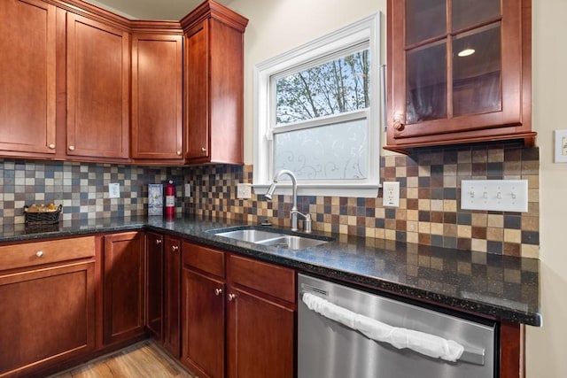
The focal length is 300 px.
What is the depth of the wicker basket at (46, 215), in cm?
205.3
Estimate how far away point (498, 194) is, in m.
1.183
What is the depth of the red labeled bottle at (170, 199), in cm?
270.7
